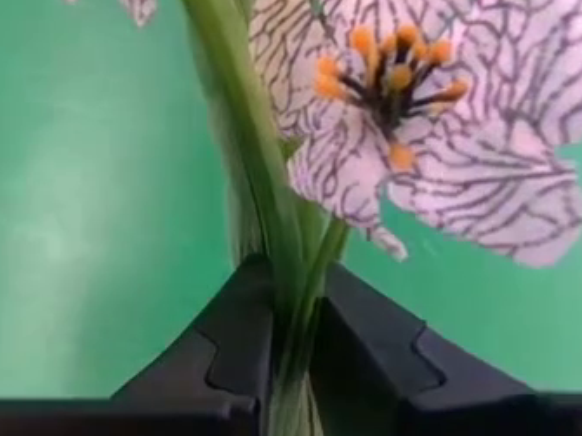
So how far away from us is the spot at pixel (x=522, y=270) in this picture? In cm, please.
24.9 cm
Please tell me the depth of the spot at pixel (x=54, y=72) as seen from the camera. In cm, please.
21.5 cm
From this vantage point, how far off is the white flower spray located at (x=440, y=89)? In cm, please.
7.6 cm
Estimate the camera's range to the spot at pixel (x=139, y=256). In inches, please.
8.6 in
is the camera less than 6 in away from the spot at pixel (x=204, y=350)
yes
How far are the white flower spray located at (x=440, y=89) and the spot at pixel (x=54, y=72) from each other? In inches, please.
7.3 in
